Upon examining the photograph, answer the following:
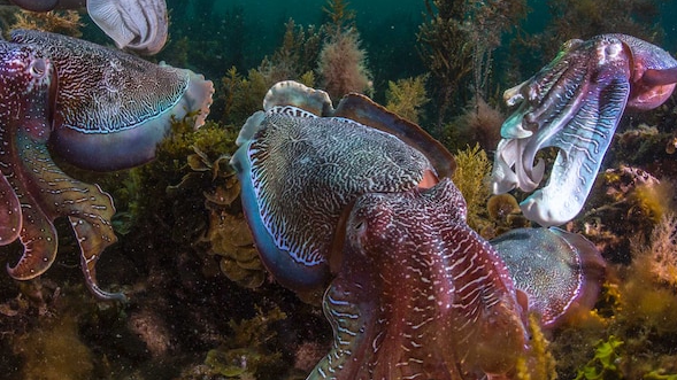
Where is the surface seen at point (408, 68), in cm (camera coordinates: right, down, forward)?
(189, -333, 1460)

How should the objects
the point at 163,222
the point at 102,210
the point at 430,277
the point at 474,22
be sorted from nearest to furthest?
the point at 430,277, the point at 102,210, the point at 163,222, the point at 474,22

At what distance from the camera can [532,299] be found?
109 inches

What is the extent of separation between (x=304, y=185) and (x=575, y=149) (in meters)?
1.66

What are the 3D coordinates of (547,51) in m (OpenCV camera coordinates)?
(4.15, -2.77, 10.86)

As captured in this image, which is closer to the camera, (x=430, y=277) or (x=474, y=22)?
(x=430, y=277)

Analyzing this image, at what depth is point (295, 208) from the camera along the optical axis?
2380mm

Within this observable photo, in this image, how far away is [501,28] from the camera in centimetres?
816

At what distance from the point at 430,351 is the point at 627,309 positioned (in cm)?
193

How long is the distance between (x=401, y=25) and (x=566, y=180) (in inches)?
765

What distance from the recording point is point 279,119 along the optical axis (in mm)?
2762

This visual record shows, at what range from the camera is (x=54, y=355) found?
264 cm

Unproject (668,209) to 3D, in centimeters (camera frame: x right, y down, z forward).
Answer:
(281, 17, 470)

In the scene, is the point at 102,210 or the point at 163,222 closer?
the point at 102,210

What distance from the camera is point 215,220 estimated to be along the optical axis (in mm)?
2932

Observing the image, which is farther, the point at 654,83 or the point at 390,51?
the point at 390,51

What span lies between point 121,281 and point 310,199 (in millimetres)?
1462

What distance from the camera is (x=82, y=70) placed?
276 cm

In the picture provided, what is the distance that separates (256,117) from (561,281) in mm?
1972

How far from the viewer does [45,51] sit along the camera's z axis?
105 inches

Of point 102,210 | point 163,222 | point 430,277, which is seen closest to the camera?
point 430,277

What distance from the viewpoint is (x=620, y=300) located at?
11.2 feet

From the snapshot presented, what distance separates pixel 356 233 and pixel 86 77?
1.76 meters
